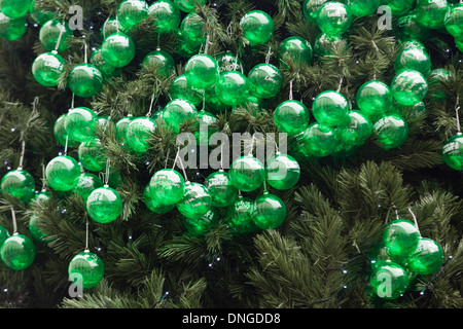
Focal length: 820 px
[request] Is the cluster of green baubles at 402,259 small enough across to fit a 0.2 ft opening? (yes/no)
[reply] No
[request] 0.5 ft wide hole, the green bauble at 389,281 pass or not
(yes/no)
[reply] Yes
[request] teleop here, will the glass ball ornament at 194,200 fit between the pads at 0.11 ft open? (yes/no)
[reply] No
